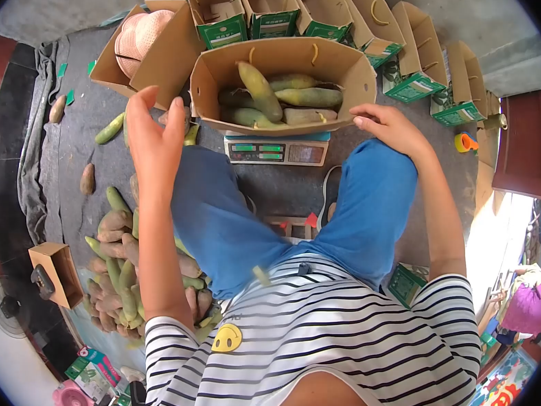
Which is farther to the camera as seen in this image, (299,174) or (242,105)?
(299,174)

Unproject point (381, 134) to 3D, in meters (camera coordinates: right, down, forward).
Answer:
(0.173, -0.105, 0.284)

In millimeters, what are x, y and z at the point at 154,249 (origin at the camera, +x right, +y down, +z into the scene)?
(-143, 58, 229)

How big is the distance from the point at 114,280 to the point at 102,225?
9.72 inches

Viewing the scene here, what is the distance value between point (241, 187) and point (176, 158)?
1.706ft

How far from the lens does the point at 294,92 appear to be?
0.483 meters

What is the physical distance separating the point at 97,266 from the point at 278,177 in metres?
0.917

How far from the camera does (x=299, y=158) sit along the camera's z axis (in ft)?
2.251

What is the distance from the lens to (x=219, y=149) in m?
0.713

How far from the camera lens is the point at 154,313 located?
0.251 meters

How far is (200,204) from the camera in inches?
11.63

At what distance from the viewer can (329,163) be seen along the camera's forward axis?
723 millimetres

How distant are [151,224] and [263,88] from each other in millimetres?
374

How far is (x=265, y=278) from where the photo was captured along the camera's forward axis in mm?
364

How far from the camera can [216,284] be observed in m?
0.379

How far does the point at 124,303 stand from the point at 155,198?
0.689 meters

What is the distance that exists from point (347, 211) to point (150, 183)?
337 mm

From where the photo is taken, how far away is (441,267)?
0.810 ft

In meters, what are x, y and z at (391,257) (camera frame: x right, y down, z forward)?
(0.248, 0.113, 0.371)
